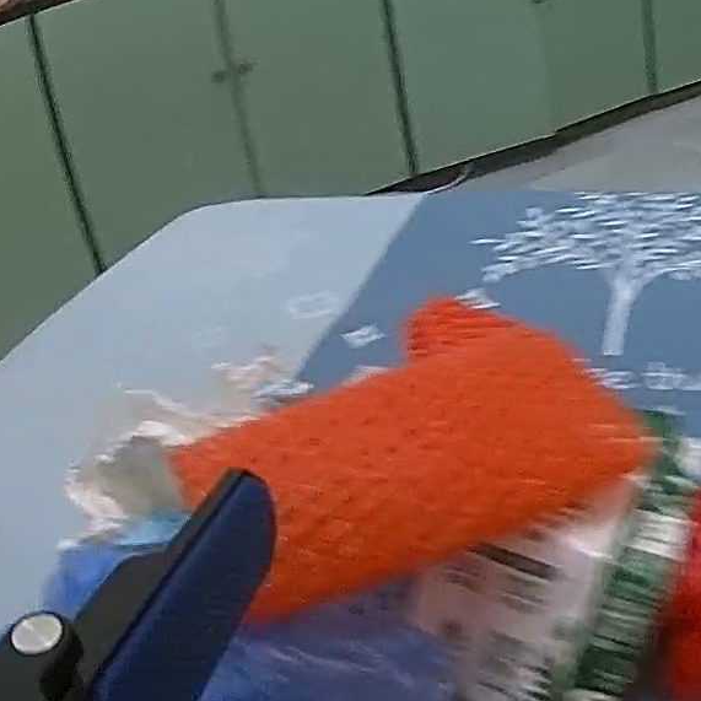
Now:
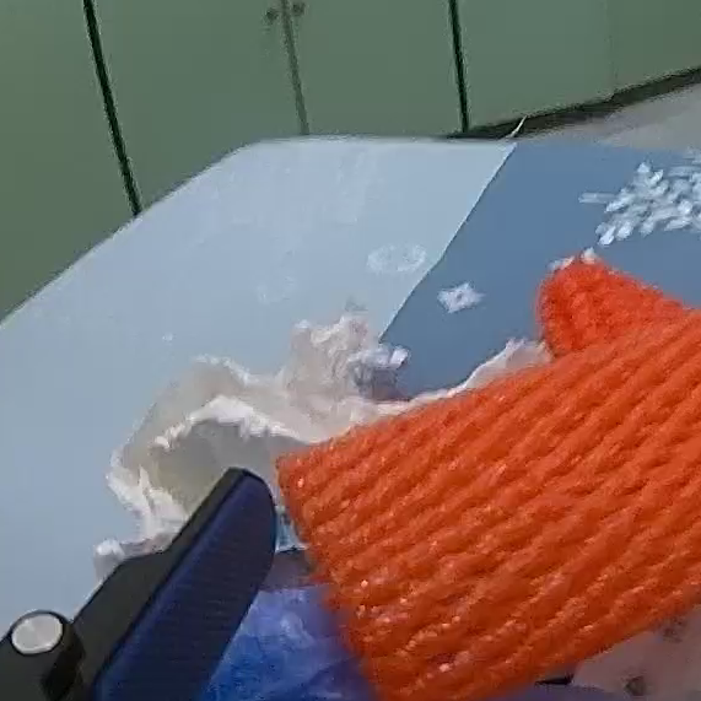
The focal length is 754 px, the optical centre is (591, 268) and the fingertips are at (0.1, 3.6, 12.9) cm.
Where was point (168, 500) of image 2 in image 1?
[111, 502]
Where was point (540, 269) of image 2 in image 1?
[413, 307]
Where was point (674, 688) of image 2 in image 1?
[478, 630]
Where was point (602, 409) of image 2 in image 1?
[395, 407]
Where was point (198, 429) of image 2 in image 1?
[130, 445]
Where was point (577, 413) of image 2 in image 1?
[376, 410]
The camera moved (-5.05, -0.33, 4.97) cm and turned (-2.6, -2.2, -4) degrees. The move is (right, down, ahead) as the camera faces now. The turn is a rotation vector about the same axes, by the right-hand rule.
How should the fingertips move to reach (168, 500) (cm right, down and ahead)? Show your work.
Match in image 1: (111, 502)
Lens distortion: too large to triangulate
Estimated depth ≈ 19.7 cm
Right of the camera ≈ -13.0 cm
Down from the camera ≈ 7.1 cm
Offset = (right, down, depth) − fingertips = (-13.0, 7.1, 19.7) − (0.1, 3.6, 12.9) = (-13.1, 3.5, 6.8) cm
Would closing now pinch that exact spot? no
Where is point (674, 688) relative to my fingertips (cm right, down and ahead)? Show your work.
Match in image 1: (478, 630)
Lens distortion: too large to triangulate
Estimated depth ≈ 15.2 cm
Right of the camera ≈ 1.9 cm
Down from the camera ≈ 9.6 cm
Offset = (right, down, depth) − fingertips = (1.9, 9.6, 15.2) − (0.1, 3.6, 12.9) = (1.8, 6.0, 2.3) cm
Would closing now pinch that exact spot? no
